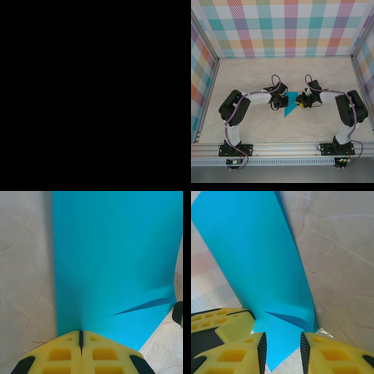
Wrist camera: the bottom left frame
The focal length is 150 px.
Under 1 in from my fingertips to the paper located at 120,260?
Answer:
No
